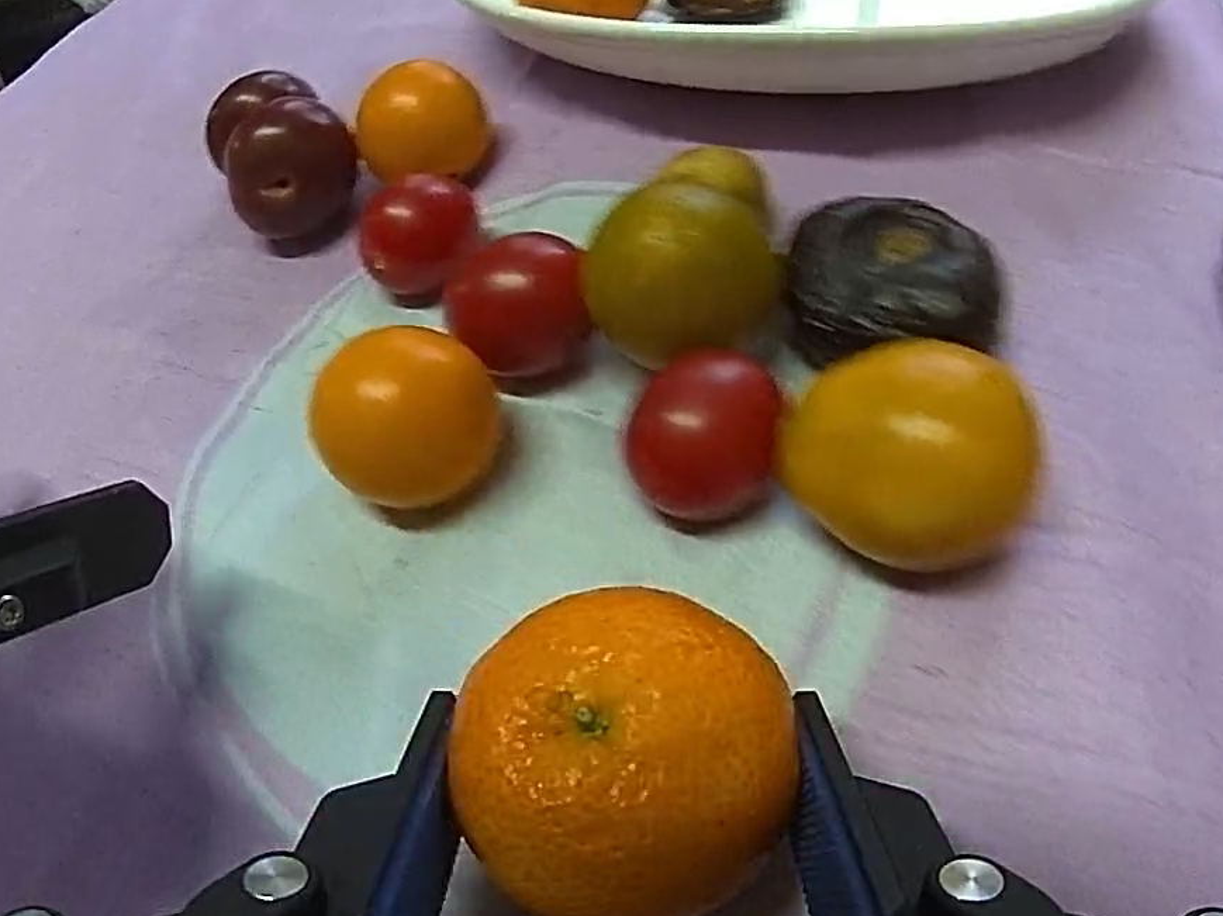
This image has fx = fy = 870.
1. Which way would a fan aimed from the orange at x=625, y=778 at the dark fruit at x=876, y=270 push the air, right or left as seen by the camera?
right
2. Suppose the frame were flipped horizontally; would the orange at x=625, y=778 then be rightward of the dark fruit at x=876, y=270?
yes
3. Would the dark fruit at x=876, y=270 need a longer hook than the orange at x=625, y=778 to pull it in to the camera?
yes
